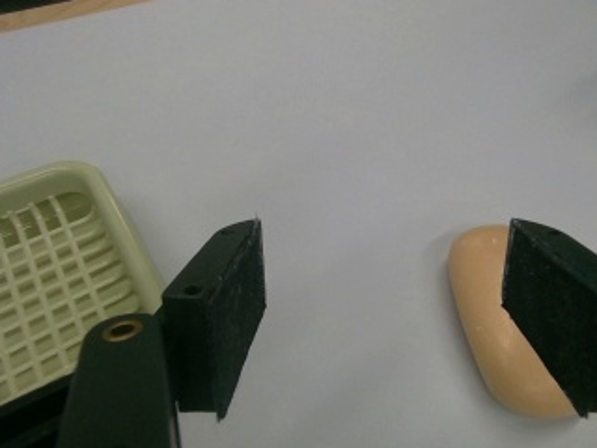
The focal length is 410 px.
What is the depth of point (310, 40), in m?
0.330
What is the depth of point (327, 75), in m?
0.303
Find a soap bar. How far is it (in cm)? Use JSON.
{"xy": [521, 383], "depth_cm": 16.2}
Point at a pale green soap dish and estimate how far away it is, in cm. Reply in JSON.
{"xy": [51, 271], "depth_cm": 17.7}
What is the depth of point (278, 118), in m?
0.271
